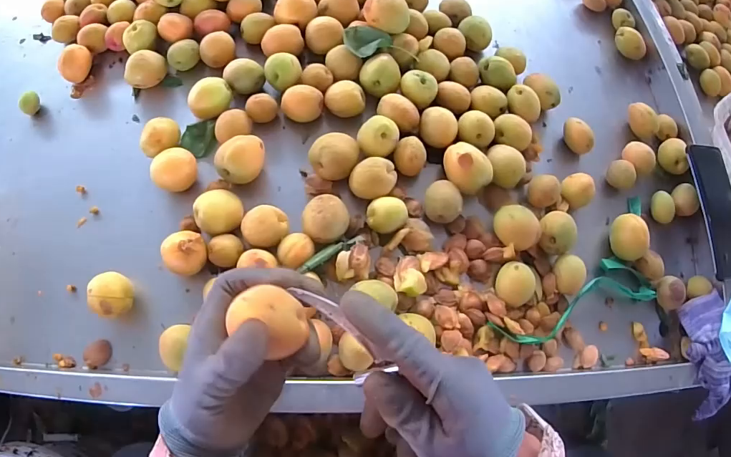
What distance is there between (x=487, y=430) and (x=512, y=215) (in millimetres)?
235

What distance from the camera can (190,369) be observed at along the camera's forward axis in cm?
24.7

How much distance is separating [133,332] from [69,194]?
0.19m

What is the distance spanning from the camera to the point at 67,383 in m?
0.32

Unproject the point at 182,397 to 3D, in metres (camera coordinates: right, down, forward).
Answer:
(-0.114, 0.105, 0.244)

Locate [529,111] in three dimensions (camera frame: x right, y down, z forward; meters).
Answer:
(0.187, -0.136, 0.462)

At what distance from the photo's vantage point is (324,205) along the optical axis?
1.305 ft

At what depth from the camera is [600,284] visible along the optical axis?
1.450 ft

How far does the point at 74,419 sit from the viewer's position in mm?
677

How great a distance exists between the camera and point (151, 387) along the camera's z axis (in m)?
0.33

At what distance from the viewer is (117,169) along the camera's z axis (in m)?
0.45

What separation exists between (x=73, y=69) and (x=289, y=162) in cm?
31.0

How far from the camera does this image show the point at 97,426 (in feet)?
2.12

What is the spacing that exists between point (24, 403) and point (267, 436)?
599mm

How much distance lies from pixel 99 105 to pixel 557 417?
92.8 centimetres

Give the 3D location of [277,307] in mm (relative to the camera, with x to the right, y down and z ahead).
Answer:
(-51, 45, 247)

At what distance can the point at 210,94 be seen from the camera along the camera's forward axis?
0.43 metres
